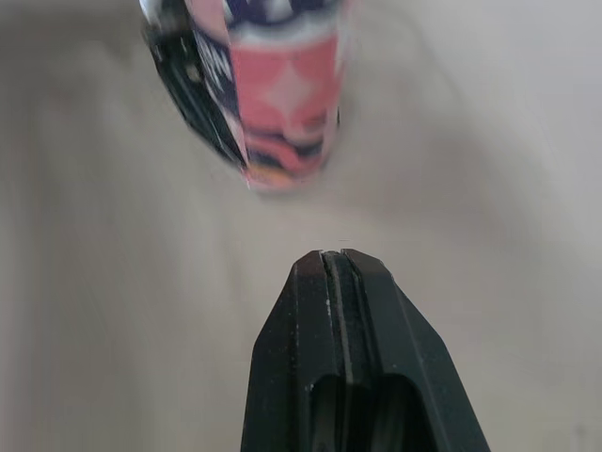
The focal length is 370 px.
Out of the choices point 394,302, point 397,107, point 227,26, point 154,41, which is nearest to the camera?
point 394,302

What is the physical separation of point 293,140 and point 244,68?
0.040 m

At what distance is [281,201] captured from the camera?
20.5 cm

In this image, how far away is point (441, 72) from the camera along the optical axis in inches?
9.76

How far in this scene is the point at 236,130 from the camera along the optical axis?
6.40 inches

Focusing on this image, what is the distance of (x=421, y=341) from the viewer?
0.064 m

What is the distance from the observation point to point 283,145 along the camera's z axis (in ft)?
0.535

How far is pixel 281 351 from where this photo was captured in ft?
0.208

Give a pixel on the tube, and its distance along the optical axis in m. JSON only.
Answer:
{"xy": [282, 85], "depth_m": 0.135}

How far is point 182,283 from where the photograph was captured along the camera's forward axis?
186 millimetres

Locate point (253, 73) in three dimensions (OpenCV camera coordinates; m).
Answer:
(-0.018, -0.055, 0.131)

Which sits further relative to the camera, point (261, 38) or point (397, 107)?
point (397, 107)

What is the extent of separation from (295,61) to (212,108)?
60 mm

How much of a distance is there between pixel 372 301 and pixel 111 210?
0.180m

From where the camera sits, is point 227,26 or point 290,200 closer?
point 227,26

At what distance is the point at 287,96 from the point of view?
139mm

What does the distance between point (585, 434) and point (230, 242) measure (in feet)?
0.605

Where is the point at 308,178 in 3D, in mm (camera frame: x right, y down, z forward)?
(4, -28, 211)
